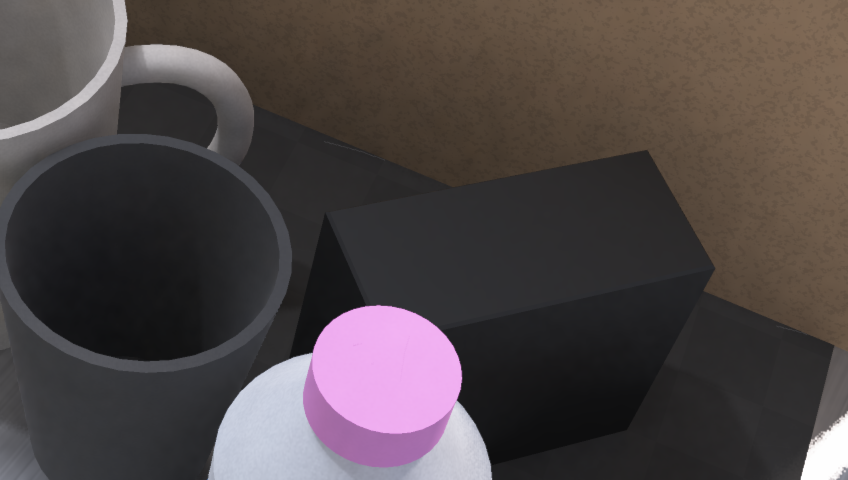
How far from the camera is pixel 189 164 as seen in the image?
0.435m

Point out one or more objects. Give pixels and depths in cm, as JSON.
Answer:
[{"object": "box", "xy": [527, 291], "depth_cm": 42.9}]

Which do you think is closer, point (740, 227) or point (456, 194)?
point (456, 194)

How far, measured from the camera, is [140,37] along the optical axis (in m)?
0.551

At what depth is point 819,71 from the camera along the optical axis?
46.8cm

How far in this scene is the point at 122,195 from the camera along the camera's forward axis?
17.40 inches

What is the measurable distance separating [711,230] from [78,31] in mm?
193

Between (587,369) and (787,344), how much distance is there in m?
0.100

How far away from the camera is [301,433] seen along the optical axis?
357mm

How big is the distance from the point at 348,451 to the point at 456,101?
0.196 m

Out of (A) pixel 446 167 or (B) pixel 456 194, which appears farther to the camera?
(A) pixel 446 167

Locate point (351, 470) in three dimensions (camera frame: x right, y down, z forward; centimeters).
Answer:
(-1.4, 4.6, 35.2)

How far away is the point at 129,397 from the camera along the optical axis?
0.402 m

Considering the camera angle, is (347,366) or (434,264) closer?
(347,366)

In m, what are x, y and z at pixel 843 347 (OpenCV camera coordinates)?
(0.129, 0.033, 0.542)

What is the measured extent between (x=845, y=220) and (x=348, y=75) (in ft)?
0.498

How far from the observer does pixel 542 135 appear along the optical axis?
52.1 cm

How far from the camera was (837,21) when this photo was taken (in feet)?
1.492
